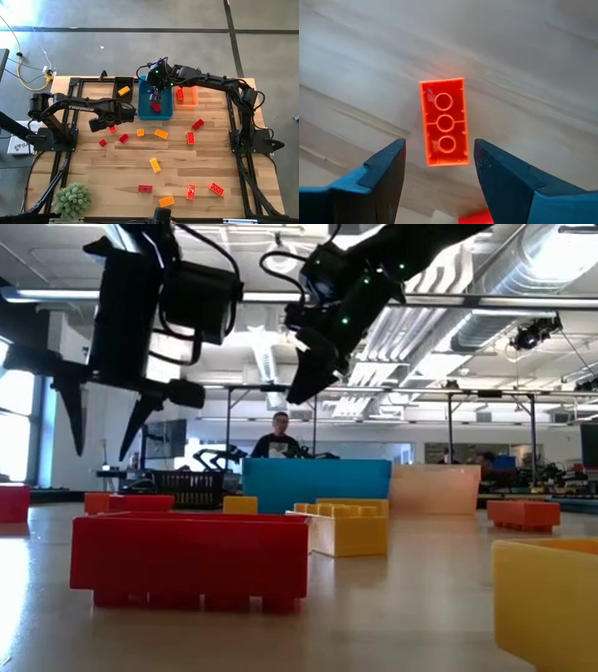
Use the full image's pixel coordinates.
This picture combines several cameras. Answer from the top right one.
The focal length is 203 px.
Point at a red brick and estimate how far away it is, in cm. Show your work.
Location: (444, 120)
Edges: (441, 80), (448, 165)
Apparent span = sqrt((448 - 441)**2 + (165 - 80)**2) = 85 px
Real span ~ 6.5 cm
Depth = focal length * real span / apparent span = 203 * 6.5 / 85 = 15.5 cm
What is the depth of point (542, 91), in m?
0.161
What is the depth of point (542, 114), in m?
0.163
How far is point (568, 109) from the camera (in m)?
0.161
